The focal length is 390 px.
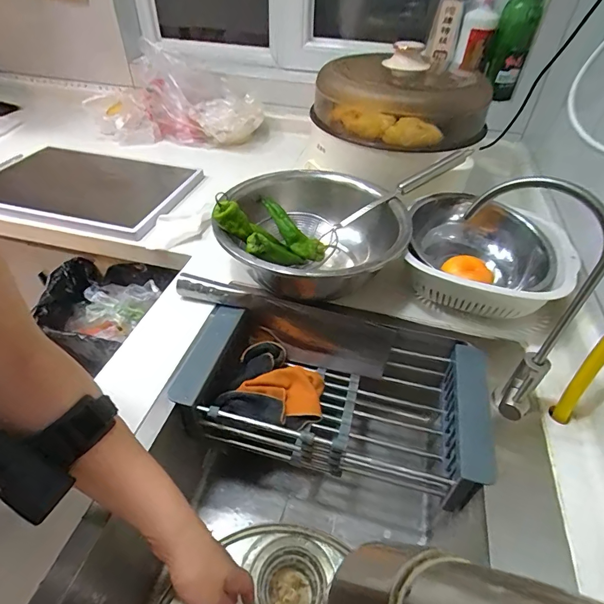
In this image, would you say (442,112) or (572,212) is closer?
(572,212)

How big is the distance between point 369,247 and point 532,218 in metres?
0.262

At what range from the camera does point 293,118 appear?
963mm

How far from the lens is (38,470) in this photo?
11.53 inches

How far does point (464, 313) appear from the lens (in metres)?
0.579

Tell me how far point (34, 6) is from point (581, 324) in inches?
53.13

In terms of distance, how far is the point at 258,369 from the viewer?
1.839 ft

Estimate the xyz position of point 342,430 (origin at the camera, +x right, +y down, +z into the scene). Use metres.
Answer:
(0.056, 0.175, 0.527)

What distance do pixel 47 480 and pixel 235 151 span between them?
2.949ft

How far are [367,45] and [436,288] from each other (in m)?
0.611

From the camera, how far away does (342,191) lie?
2.177 feet

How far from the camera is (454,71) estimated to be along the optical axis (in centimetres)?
74.4

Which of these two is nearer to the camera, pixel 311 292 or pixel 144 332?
pixel 311 292

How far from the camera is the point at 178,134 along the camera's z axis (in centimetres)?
97.0

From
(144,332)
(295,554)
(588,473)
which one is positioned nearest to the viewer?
(588,473)

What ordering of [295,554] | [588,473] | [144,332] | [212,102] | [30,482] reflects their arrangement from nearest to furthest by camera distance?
[30,482]
[588,473]
[295,554]
[144,332]
[212,102]

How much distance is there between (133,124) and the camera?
968 millimetres

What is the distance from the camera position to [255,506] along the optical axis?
0.555 meters

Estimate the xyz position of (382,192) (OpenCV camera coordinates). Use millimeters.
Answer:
(134, -181, 643)

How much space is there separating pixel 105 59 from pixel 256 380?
1.000 m

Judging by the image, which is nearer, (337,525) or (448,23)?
(337,525)

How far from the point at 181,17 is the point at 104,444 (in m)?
1.130

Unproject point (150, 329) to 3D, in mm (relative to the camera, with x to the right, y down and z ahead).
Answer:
(-261, 47, 668)
